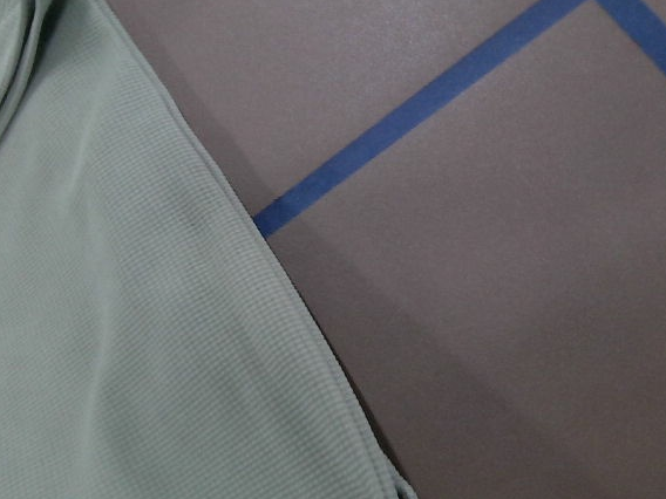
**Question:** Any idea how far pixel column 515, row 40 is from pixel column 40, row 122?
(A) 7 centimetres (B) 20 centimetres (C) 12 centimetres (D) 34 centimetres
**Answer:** (B) 20 centimetres

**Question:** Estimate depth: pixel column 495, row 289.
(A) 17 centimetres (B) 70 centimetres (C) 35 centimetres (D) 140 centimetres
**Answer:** (A) 17 centimetres

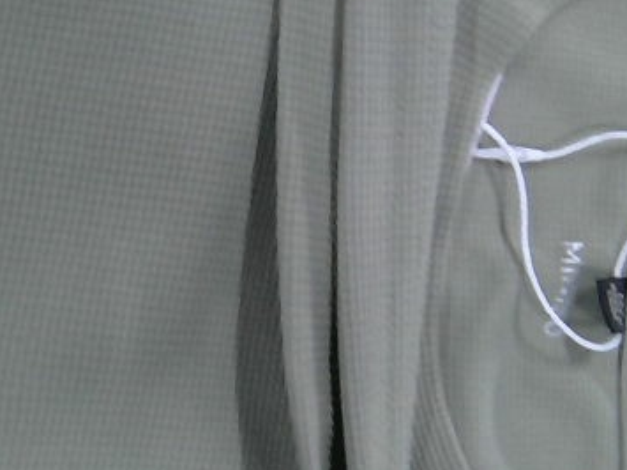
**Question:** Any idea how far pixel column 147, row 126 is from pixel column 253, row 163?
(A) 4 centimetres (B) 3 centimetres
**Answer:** (B) 3 centimetres

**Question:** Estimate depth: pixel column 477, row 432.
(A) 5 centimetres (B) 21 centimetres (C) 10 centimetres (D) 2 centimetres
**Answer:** (B) 21 centimetres

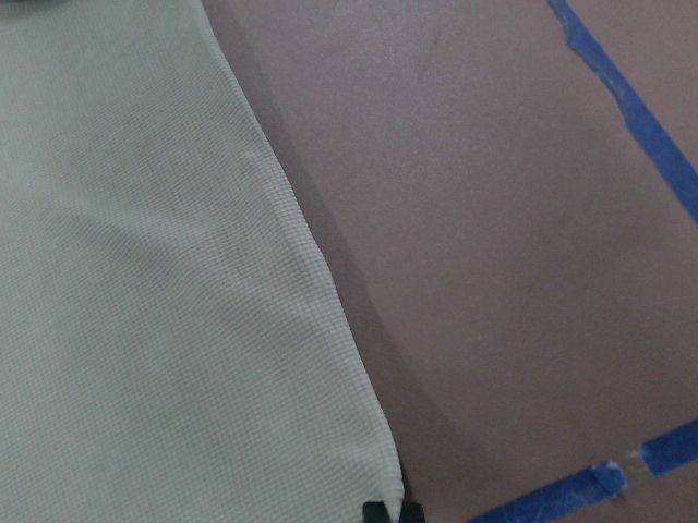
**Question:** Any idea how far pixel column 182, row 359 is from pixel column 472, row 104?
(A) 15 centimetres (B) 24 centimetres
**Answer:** (A) 15 centimetres

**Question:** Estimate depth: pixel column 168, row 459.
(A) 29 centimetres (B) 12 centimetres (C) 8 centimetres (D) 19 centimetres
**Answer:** (D) 19 centimetres

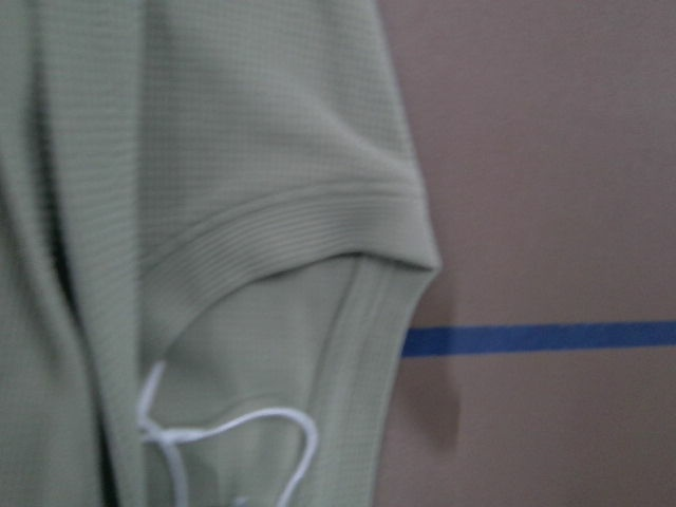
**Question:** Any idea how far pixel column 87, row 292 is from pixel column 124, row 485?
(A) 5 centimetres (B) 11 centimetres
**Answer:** (A) 5 centimetres

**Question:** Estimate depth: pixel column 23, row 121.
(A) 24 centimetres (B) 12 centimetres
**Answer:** (B) 12 centimetres

